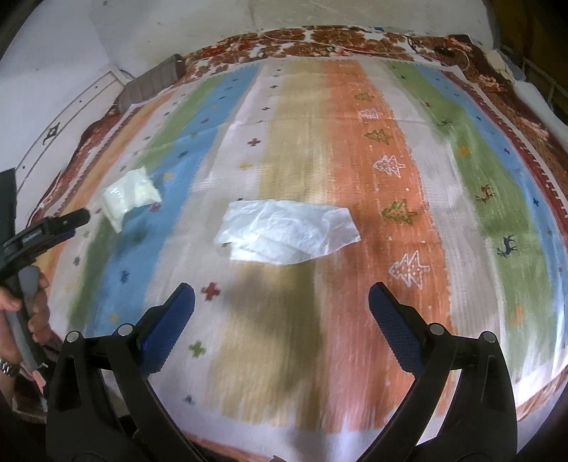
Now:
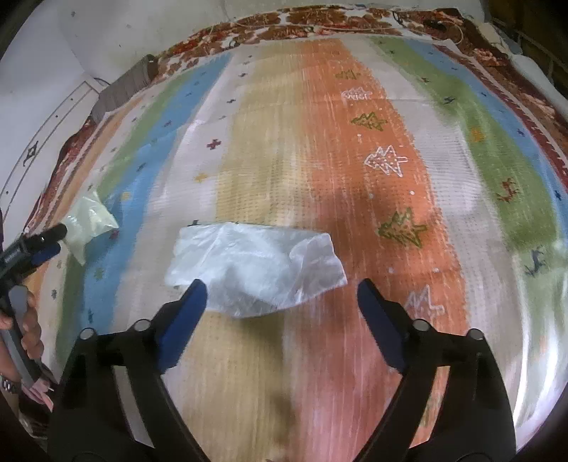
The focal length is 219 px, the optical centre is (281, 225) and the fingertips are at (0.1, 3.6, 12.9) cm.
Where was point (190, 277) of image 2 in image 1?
[241, 235]
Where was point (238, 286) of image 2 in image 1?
[281, 240]
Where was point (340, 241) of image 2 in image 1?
[355, 217]
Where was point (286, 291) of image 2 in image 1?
[317, 245]
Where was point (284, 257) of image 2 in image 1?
[316, 222]
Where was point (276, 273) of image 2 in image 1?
[310, 233]
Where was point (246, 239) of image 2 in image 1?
[287, 210]
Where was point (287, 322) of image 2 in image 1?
[317, 266]
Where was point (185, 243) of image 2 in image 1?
[235, 212]
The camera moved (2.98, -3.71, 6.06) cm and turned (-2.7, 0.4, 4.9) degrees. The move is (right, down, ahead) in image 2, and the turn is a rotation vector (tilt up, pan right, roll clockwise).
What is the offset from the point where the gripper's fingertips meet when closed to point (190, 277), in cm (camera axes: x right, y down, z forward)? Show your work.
Match in image 1: (241, 235)
Lens distortion: too large to triangulate
Depth by eye ≈ 15.8 cm
Right of the camera ≈ -7.2 cm
Down from the camera ≈ 4.1 cm
From the fingertips = (right, down, depth) - fingertips = (-7.2, 4.1, 15.8) - (0.1, 3.6, 12.9) = (-7.3, 0.5, 2.9) cm
Would the fingertips close on that exact spot? no
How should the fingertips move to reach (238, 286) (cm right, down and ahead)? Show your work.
Match in image 1: (281, 240)
Lens distortion: small
With the camera's turn undone = (281, 240) rotated by (2.7, -0.4, -4.9) degrees = (280, 230)
Disparity in y = 230 - 286 = -56 px
Pixels from centre = 230 - 225 = 5 px
Depth = (focal length · move down - pixels from centre · move ahead) / disparity = (219 · (-3.71) - 5 · 6.06) / (-56) = (-812.49 - 30.3) / (-56) = -842.79 / (-56) = 15.0 cm
Right of the camera ≈ -3.1 cm
Down from the camera ≈ 4.4 cm
From the fingertips = (right, down, depth) - fingertips = (-3.1, 4.4, 15.0) - (0.1, 3.6, 12.9) = (-3.2, 0.8, 2.1) cm
Would the fingertips close on that exact spot? no
